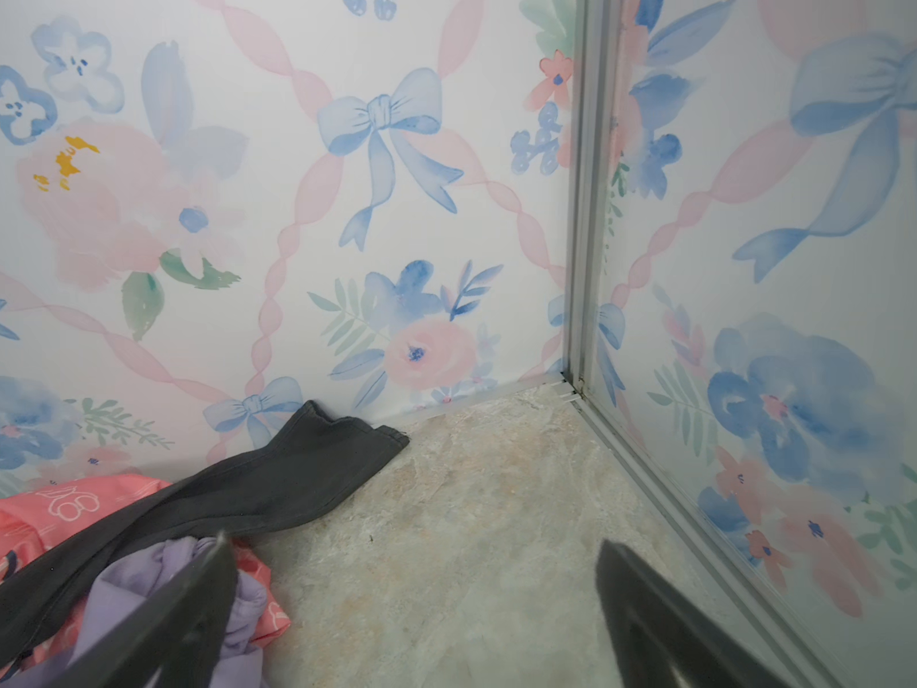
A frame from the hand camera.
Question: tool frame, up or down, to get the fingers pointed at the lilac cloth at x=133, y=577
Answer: down

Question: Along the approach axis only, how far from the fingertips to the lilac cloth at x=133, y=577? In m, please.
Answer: 0.154

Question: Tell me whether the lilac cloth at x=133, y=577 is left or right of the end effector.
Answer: left

